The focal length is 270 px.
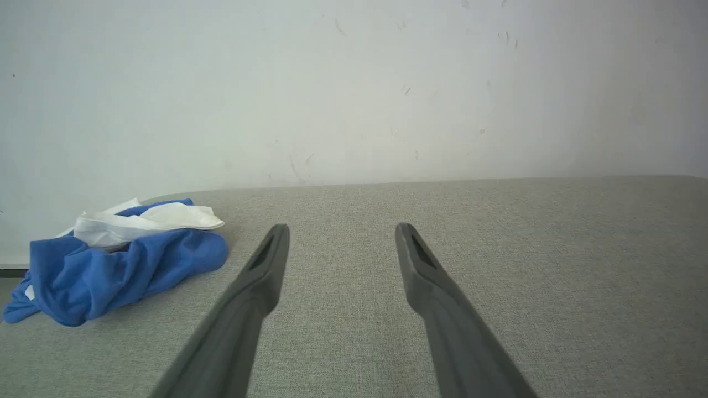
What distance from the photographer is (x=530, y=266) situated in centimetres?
26.8

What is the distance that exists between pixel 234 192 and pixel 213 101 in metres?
0.190

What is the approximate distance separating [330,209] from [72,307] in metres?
0.273

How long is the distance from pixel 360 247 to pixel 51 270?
0.910ft

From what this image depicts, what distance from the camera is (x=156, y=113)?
524 millimetres

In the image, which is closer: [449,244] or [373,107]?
[449,244]

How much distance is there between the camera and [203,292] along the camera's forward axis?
27.0 cm

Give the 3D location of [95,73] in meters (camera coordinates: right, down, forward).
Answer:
(-0.472, -0.220, 0.482)

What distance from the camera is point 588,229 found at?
1.009 feet

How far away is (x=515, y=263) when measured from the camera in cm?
27.3

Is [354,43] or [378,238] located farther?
[354,43]

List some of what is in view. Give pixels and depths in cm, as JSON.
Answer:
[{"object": "garment", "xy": [110, 265], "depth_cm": 22.3}]

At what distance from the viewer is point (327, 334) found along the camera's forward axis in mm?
224

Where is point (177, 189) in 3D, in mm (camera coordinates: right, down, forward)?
(-397, -7, 620)

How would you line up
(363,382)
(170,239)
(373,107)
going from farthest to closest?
(373,107), (170,239), (363,382)

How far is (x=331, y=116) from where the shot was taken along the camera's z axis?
1.718 feet

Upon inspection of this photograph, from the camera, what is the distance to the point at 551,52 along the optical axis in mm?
452

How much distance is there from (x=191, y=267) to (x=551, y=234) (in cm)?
39.0
